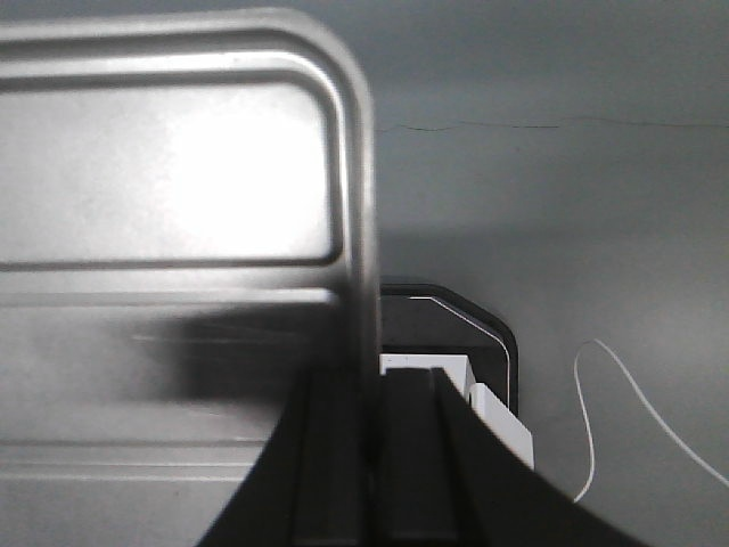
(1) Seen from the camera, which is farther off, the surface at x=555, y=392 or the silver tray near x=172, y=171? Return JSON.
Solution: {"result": "surface at x=555, y=392"}
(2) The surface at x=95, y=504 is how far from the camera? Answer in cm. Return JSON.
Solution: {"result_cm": 15.8}
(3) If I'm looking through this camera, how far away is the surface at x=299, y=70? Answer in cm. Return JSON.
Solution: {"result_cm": 11.4}
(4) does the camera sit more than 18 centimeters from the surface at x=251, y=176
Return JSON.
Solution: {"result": false}
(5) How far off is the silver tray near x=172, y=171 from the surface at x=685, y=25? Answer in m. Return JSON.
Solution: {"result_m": 1.143}
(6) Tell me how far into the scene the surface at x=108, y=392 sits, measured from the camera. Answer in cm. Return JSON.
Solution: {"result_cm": 13.7}
